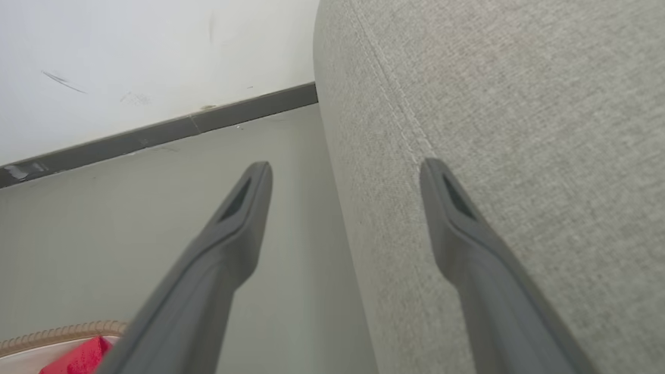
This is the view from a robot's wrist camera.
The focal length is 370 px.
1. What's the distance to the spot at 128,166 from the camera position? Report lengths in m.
Close to 0.682 m.
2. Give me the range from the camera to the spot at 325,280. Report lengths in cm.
It's roughly 48.1 cm from the lens.
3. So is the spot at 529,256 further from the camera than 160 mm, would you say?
No.
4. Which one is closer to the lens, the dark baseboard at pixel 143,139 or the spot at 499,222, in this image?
The spot at 499,222, I think.
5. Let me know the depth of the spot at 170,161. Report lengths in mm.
Depth: 668 mm.
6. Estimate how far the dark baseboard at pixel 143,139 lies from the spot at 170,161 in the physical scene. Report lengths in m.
Estimated: 0.079 m.
